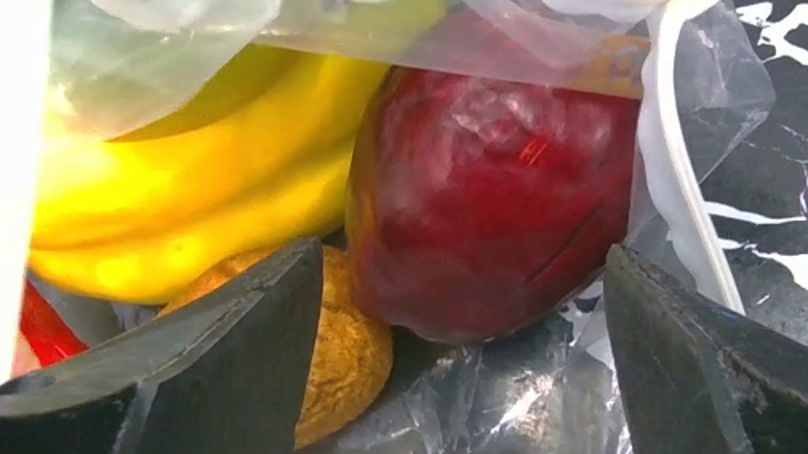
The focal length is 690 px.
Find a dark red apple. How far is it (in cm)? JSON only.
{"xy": [492, 159], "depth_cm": 14.0}
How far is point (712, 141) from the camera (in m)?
0.20
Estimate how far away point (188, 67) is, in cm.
12.7
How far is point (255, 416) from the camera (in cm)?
10.6
